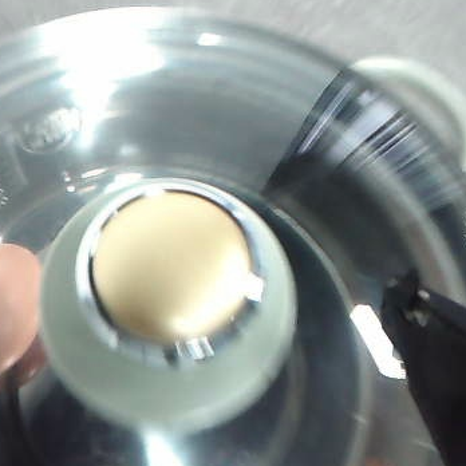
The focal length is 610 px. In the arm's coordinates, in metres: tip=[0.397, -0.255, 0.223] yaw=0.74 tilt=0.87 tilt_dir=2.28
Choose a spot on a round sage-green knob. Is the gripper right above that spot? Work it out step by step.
Round sage-green knob: at (168, 307)
Going straight down, the gripper lands at: (179, 324)
Gap right in the picture ≈ -0.003 m
Gap up in the picture ≈ 0.004 m
Picture right, in the arm's axes = (cos(yaw), sin(yaw)) = (cos(0.74), sin(0.74)) = (0.738, 0.674)
Picture up, in the arm's axes = (-sin(yaw), cos(yaw)) = (-0.674, 0.738)
Move = gap right × picture right + gap up × picture up = -0.003 × (0.738, 0.674) + 0.004 × (-0.674, 0.738) = (-0.005, 0.001) m
Goal = tip + move = (0.397, -0.255) + (-0.005, 0.001) = (0.392, -0.254) m
Distance to move = √((-0.005)² + 0.001²) = 0.005 m
Lined up (within 0.02 m)? 0.005 < 0.02, so yes
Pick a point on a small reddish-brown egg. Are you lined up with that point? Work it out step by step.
Small reddish-brown egg: at (6, 309)
Going straight down, the gripper lands at: (179, 324)
Gap right in the picture ≈ -0.072 m
Gap up in the picture ≈ 0.036 m
Picture right, in the arm's axes = (cos(yaw), sin(yaw)) = (cos(0.74), sin(0.74)) = (0.738, 0.674)
Picture up, in the arm's axes = (-sin(yaw), cos(yaw)) = (-0.674, 0.738)
Move = gap right × picture right + gap up × picture up = -0.072 × (0.738, 0.674) + 0.036 × (-0.674, 0.738) = (-0.077, -0.022) m
Goal = tip + move = (0.397, -0.255) + (-0.077, -0.022) = (0.320, -0.277) m
Distance to move = √((-0.077)² + (-0.022)²) = 0.080 m
Lined up (within 0.02 m)? 0.080 ≥ 0.02, so no
